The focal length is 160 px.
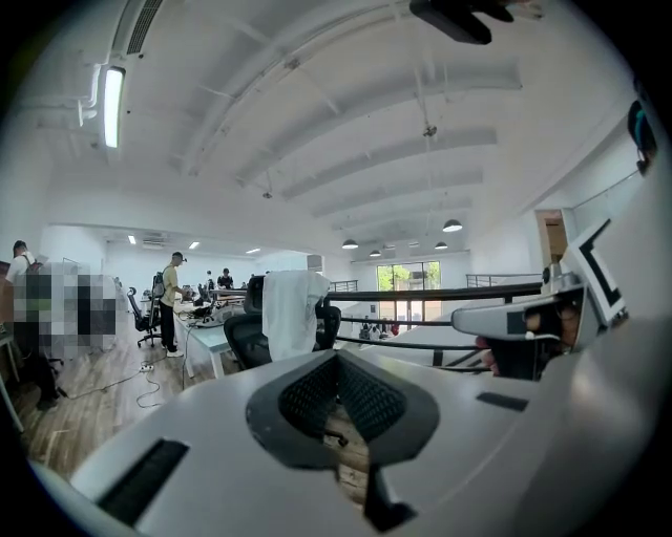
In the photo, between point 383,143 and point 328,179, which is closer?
point 383,143

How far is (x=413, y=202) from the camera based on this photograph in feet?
14.840

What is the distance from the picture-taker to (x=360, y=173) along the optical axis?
3.504 meters

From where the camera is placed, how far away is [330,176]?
3.583 metres

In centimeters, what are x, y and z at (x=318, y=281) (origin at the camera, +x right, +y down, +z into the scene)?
(-6.6, 3.9, 57.6)

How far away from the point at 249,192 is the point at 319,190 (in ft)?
6.339

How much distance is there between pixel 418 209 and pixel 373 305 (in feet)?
17.389

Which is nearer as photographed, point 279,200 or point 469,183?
point 469,183

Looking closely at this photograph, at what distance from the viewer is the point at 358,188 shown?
416.7 cm

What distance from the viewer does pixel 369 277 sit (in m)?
7.502

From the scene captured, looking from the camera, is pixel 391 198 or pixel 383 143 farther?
pixel 391 198

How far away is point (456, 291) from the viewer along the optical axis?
2.988ft

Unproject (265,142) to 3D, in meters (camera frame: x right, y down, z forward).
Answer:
(-1.308, -2.366, 2.283)

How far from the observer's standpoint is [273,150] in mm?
2534

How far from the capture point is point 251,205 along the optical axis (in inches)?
149.19

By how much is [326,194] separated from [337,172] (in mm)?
1047

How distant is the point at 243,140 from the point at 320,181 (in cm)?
206.5
